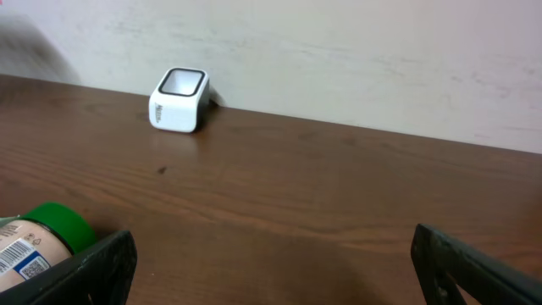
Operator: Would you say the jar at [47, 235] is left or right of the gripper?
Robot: left
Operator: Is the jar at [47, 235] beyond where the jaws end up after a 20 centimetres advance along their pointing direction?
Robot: no
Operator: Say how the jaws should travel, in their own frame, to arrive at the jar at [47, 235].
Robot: left by 17.3 centimetres; down by 7.8 centimetres; forward by 9.3 centimetres
